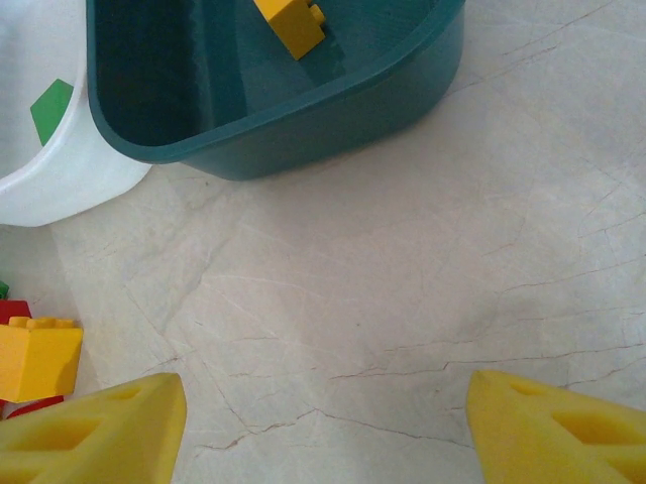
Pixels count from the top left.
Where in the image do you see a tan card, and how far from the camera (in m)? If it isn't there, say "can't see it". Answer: can't see it
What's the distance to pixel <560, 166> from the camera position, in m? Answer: 0.15
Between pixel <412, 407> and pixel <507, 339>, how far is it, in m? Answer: 0.05
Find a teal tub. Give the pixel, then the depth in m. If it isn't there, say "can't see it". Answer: <304, 132>, 0.15 m
